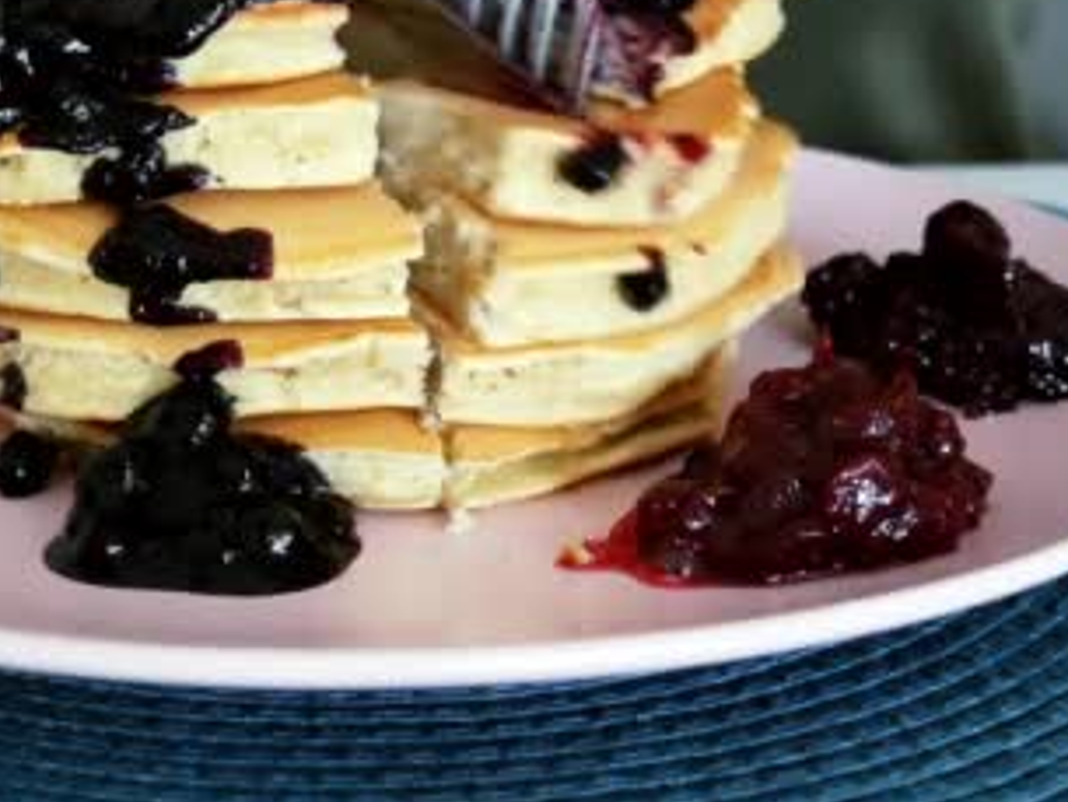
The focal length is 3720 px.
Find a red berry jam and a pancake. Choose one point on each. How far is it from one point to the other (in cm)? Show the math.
Red berry jam: at (803, 488), depth ≈ 53.1 cm
Pancake: at (463, 453), depth ≈ 56.7 cm
Difference across the image ≈ 4.7 cm
Depth difference = 56.7 − 53.1 = 3.6 cm
Straight-line distance = √(difference across the image² + depth difference²) = √(4.7² + 3.6²) = 5.9 cm
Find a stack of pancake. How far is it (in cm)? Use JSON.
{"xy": [306, 215], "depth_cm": 56.4}
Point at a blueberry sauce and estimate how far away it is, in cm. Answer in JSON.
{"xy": [43, 26], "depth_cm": 56.2}
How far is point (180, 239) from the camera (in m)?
0.55
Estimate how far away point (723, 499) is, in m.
0.54
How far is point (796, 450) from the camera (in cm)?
54.0
